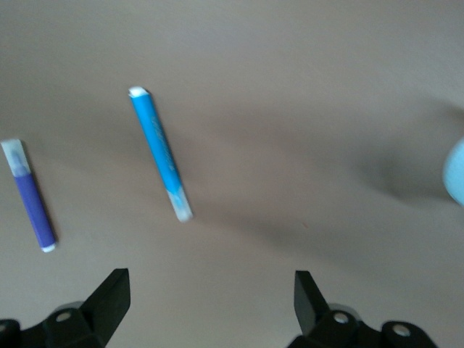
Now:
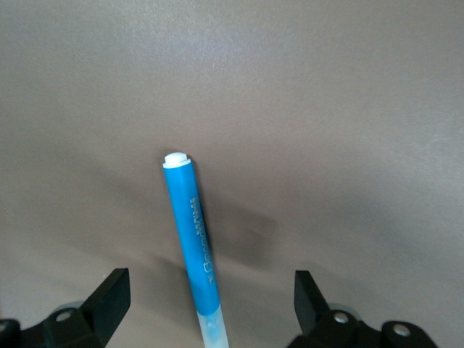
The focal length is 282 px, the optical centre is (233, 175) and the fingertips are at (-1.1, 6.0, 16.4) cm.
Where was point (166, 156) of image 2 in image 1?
[129, 88]
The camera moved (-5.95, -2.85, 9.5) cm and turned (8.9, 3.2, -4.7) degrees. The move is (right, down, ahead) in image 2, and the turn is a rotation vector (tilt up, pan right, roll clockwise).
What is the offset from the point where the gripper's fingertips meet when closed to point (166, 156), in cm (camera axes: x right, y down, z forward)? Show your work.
Same point in image 1: (129, 88)
Lens distortion: small
Corrected for the turn = (129, 88) rotated by (-8.9, -3.2, 4.7) degrees = (121, 124)
Disparity in x = 121 - 166 = -45 px
Pixels from centre = 121 - 233 = -112 px
Depth = (focal length × move right - pixels from centre × move ahead) / disparity = (282 × (-5.95) - (-112) × 9.5) / (-45) = (-1677.9 - (-1064)) / (-45) = -613.9 / (-45) = 13.6 cm
Right of the camera = (x - centre x) × depth / focal length = (166 - 233) × 13.6 / 282 = -3.2 cm
Down from the camera = (y - centre y) × depth / focal length = (156 - 175) × 13.6 / 282 = -0.9 cm
From the fingertips = (right, down, depth) - fingertips = (-3.2, -0.9, 13.6) - (-1.1, 6.0, 16.4) = (-2.1, -6.9, -2.8) cm
Between the fingers? no
